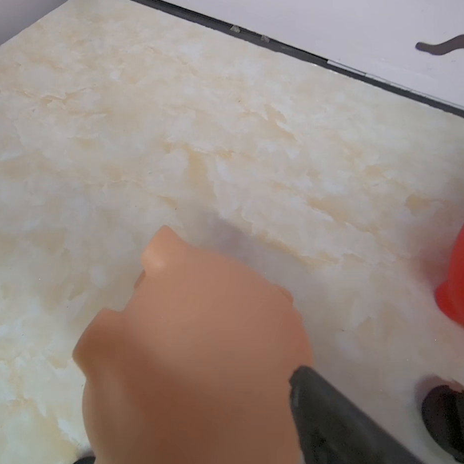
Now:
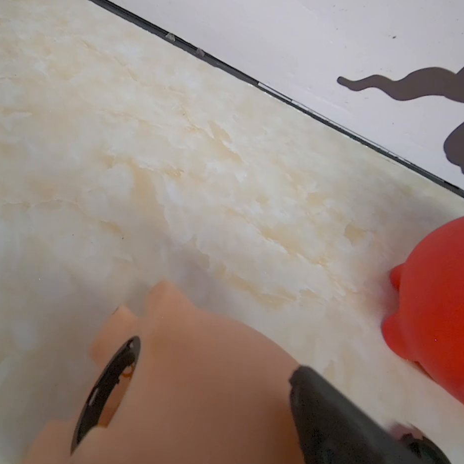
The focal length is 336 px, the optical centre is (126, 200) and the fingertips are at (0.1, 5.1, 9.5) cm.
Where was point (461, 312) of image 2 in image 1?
out of view
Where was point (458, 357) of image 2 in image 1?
out of view
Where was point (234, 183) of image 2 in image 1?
[284, 160]
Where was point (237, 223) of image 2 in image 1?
[284, 195]
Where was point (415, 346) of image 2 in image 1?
[461, 307]
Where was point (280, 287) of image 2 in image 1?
[322, 251]
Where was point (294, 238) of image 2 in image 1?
[344, 208]
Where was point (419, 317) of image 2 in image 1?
[459, 277]
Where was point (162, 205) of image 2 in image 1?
[212, 182]
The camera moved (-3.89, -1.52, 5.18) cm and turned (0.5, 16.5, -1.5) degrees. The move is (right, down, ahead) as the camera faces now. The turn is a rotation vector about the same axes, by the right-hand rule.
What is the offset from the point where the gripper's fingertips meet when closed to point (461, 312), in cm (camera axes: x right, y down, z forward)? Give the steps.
Same point in image 1: out of view, so can't triangulate
Depth ≈ 17.5 cm
Right of the camera ≈ 17.5 cm
Down from the camera ≈ 5.5 cm
Offset = (right, down, depth) - fingertips = (17.5, 5.5, 17.5) - (0.1, 5.1, 9.5) = (17.4, 0.4, 8.0) cm
Would closing now pinch that exact spot? no
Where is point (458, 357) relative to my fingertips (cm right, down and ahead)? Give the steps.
Same point in image 1: out of view, so can't triangulate
Depth ≈ 17.6 cm
Right of the camera ≈ 17.4 cm
Down from the camera ≈ 7.7 cm
Offset = (right, down, depth) - fingertips = (17.4, 7.7, 17.6) - (0.1, 5.1, 9.5) = (17.3, 2.6, 8.1) cm
Would closing now pinch that exact spot? no
